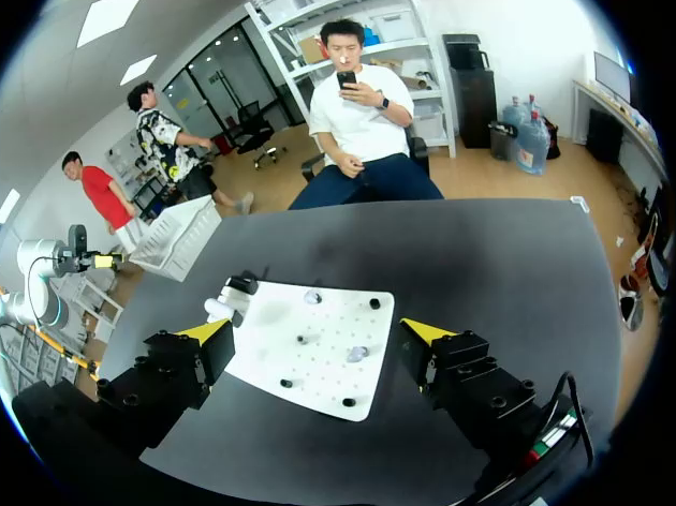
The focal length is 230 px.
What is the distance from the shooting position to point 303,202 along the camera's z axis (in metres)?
0.908

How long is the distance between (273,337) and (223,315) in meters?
0.081

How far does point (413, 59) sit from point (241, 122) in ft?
7.673

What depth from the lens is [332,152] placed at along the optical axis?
3.245 feet

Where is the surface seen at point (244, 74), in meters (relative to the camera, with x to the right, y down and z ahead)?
(-1.586, -3.123, 2.799)

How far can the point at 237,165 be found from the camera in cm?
332.2

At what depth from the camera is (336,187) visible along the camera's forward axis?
36.40 inches

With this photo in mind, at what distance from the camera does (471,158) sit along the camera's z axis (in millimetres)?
1533

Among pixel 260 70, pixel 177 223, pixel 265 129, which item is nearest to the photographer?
pixel 177 223

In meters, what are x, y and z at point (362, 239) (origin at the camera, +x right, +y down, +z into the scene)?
(0.038, -0.021, 0.358)

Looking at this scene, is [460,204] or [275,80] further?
[275,80]

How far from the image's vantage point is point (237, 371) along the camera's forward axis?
0.877 feet

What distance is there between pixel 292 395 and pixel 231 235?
40.6 cm

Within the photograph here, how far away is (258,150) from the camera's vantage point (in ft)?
11.222

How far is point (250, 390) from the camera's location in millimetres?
248

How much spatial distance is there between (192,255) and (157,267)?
101mm

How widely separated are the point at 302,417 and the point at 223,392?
131 millimetres

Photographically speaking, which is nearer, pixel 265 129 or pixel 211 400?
pixel 211 400

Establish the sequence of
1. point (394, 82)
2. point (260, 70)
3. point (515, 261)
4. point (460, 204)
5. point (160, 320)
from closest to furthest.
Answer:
point (515, 261) < point (460, 204) < point (160, 320) < point (394, 82) < point (260, 70)

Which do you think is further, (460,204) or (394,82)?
(394,82)

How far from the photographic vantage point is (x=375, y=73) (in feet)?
2.839

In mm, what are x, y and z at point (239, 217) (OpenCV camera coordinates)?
(-253, -92, 546)

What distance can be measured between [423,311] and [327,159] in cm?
98.1
